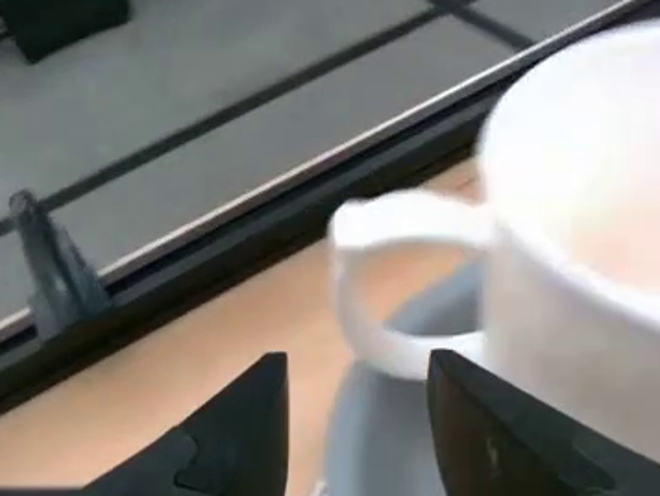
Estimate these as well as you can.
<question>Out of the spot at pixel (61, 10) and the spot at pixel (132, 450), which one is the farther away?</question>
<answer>The spot at pixel (61, 10).</answer>
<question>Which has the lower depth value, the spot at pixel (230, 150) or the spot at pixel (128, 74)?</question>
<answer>The spot at pixel (230, 150).</answer>
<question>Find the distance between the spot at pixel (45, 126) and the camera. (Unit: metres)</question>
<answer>1.88 m.</answer>
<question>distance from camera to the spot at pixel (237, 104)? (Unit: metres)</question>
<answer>1.77 m.</answer>
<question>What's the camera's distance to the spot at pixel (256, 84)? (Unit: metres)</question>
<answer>1.83 m.</answer>
